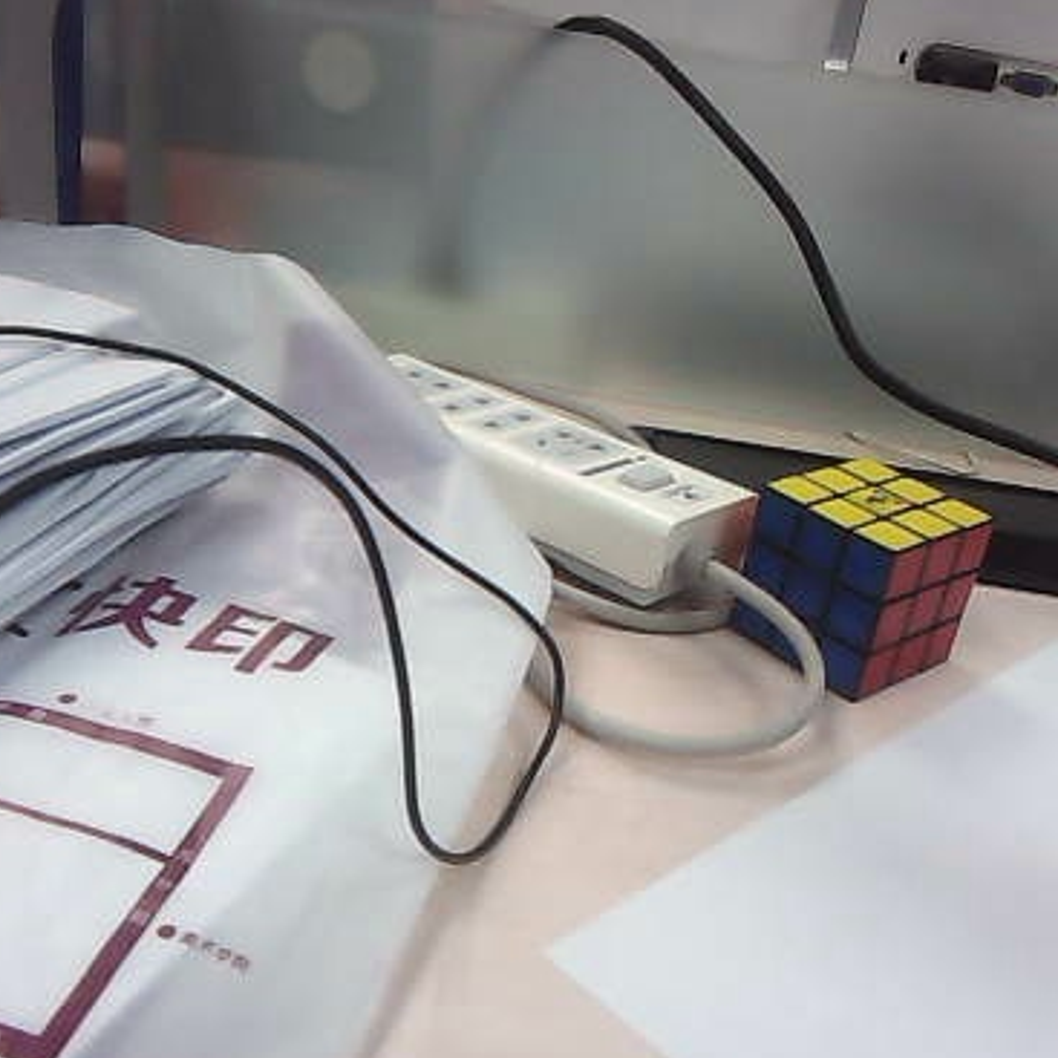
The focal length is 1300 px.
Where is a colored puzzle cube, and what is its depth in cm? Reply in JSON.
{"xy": [863, 549], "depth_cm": 42.3}
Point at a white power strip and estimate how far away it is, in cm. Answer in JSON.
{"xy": [632, 520], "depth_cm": 45.1}
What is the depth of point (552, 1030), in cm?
30.3
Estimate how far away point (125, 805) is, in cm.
30.5
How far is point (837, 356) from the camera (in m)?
0.65
